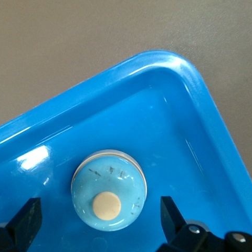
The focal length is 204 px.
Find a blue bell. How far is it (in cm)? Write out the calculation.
Location: (108, 197)
Endpoints: (109, 149), (109, 230)
Span in the image = 230 - 149 = 81 px
Actual span ≈ 6.2 cm
Distance = focal length × actual span / span in the image = 204 × 6.2 / 81 = 15.6 cm
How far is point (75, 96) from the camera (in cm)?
14.9
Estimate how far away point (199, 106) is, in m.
0.150
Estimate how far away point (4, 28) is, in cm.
18.1
